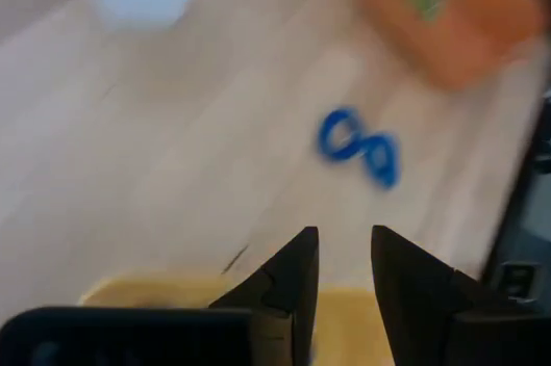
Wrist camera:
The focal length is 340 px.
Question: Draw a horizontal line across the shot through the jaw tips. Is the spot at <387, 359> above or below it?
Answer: below

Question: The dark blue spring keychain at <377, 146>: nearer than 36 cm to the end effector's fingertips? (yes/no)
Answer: yes

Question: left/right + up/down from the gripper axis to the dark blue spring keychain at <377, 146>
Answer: 6.7 cm right, 2.9 cm down

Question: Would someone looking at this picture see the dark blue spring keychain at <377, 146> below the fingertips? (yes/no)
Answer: no

